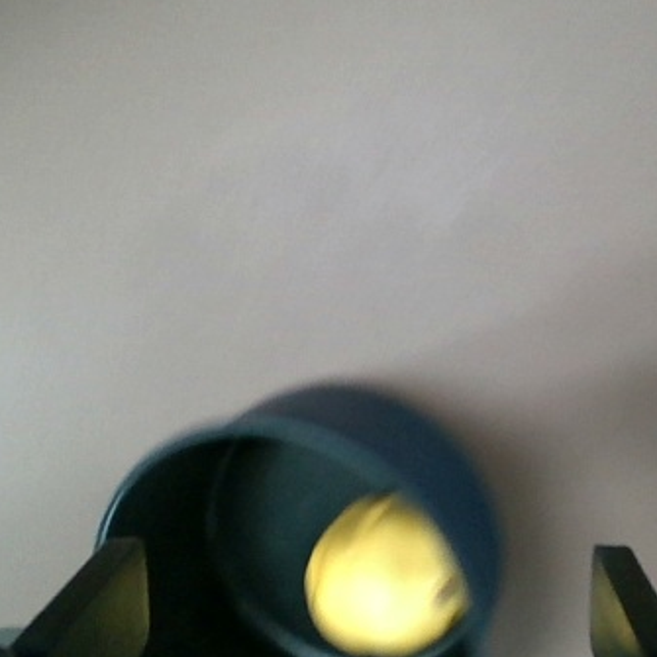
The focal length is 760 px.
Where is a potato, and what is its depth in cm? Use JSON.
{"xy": [385, 573], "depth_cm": 31.5}
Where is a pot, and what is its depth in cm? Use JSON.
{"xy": [452, 499], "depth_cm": 31.7}
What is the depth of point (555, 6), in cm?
32.7
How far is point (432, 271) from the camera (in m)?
0.357
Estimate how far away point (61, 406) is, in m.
0.425
